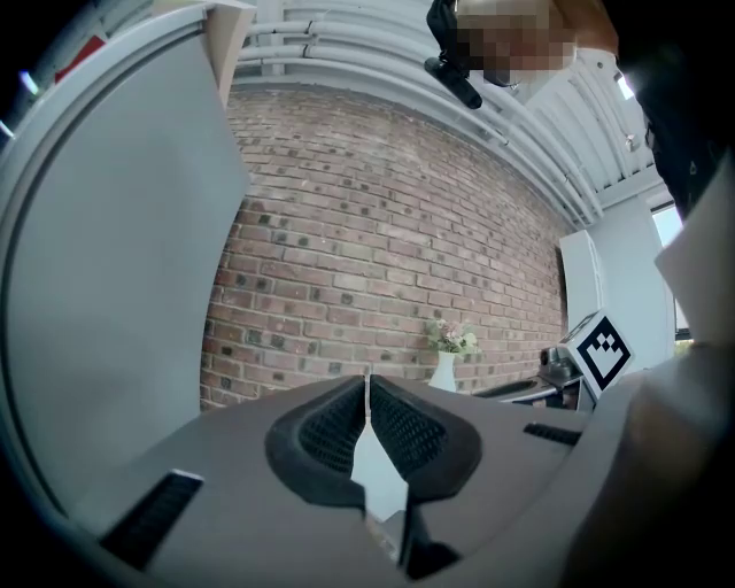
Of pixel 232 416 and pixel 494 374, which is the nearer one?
pixel 232 416

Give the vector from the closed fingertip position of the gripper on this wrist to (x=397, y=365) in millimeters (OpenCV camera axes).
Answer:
(101, 227, 510)

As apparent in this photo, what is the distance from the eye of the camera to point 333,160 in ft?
2.221

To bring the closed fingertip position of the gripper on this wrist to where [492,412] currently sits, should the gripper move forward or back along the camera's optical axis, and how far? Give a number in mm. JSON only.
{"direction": "back", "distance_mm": 59}

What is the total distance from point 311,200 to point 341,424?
73.1 centimetres

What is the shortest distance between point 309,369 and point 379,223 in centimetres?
61.3

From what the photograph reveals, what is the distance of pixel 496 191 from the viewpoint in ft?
3.185

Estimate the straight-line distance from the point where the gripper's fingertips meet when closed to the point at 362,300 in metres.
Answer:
0.512

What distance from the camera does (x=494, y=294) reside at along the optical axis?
2.624 feet

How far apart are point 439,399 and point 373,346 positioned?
1.835ft

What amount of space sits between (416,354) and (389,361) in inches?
4.43

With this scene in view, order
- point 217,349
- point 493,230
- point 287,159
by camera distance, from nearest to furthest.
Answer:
point 217,349, point 287,159, point 493,230

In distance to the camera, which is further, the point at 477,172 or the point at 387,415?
the point at 477,172

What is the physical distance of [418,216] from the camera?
0.740m

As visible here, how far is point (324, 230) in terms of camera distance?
0.621 metres

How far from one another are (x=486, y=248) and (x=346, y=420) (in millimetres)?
1042

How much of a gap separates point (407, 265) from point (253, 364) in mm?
675

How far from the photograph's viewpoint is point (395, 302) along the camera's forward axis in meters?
0.651

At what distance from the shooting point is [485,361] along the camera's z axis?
2.396 feet

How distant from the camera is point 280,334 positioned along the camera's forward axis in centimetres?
53.4

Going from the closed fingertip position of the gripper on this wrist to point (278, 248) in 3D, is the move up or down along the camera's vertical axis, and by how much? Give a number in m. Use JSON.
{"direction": "up", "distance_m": 0.207}

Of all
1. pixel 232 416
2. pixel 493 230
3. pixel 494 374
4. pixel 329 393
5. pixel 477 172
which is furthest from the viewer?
pixel 477 172

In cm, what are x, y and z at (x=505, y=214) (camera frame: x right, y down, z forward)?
(94.0, -53.3, 95.1)

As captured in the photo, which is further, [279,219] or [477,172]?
[477,172]

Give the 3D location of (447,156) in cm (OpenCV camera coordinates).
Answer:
(49.9, -86.2, 88.7)

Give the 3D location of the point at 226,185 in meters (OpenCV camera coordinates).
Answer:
(-0.422, -0.315, 0.380)

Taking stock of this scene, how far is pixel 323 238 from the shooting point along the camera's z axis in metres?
0.616
